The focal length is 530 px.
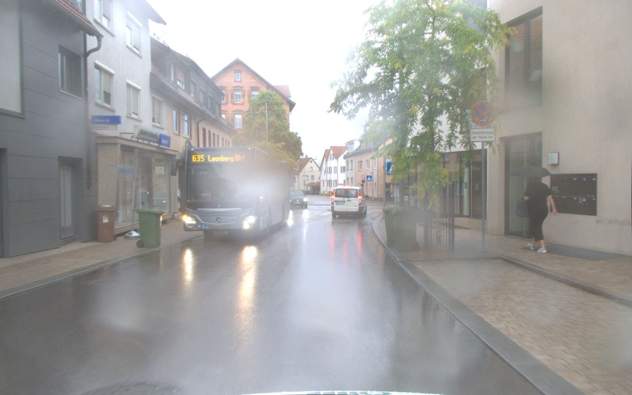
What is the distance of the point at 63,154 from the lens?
14.4 meters

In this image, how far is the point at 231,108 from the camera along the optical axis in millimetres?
68415

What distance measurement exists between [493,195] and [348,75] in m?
6.04

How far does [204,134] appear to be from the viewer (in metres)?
35.8

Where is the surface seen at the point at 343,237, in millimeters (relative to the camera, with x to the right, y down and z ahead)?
(1328, 2419, 31302)

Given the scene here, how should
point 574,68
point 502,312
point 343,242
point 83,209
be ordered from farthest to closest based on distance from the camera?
1. point 343,242
2. point 83,209
3. point 574,68
4. point 502,312

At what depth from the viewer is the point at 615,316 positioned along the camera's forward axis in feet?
21.1

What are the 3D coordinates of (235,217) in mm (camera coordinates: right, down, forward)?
(-2762, 720, 17121)

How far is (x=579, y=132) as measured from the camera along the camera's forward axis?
12702mm

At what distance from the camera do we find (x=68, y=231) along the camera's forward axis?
1532 centimetres

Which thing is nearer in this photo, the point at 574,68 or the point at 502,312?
the point at 502,312

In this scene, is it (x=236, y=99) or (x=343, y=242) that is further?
(x=236, y=99)

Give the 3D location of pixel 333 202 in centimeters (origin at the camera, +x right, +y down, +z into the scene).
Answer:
(74, 49, 3148)

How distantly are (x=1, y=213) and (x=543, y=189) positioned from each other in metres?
12.2

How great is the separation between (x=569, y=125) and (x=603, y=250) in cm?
297

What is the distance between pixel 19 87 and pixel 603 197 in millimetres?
13628

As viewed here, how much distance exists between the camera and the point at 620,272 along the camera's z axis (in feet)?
30.2

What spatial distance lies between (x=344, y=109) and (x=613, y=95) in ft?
19.9

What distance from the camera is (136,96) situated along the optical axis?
21891 millimetres

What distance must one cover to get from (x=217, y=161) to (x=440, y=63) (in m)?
8.35

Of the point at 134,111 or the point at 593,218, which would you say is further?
the point at 134,111

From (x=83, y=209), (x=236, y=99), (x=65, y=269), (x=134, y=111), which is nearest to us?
(x=65, y=269)

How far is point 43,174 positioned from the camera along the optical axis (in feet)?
43.7
